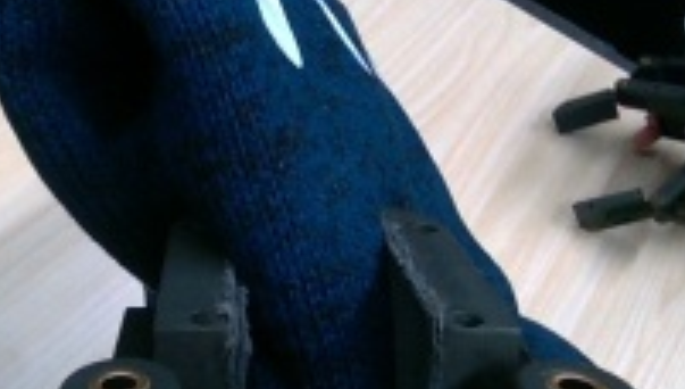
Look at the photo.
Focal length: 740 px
> Which sits in front relative to the camera, point (76,278) or point (431,124)? Format: JSON
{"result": "point (76,278)"}
> Determine whether point (15,353) or point (516,189) is closer to the camera. Format: JSON
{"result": "point (15,353)"}
> Tell me how far into the scene point (352,8) sits, measured from the camera. I need it in cm. Round it. Format: JSON
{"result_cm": 57}
> Say how far point (516,189) is from point (349,226). I need it in cm. Round it. Format: JSON
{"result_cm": 42}
